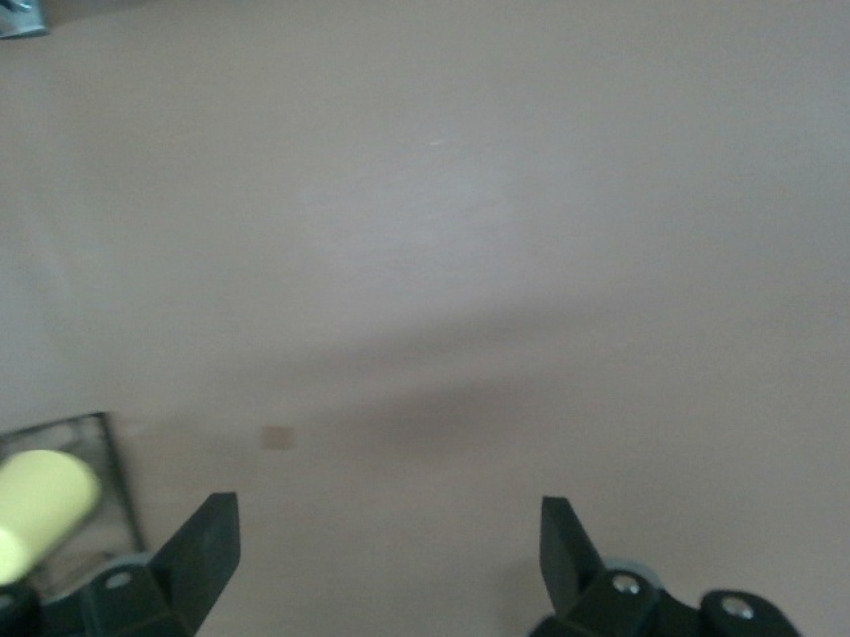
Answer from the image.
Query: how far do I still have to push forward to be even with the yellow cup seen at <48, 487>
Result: 27.1 centimetres
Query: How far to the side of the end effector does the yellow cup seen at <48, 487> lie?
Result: left by 31.8 centimetres
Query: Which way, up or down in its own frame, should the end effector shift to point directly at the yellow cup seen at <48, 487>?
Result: down
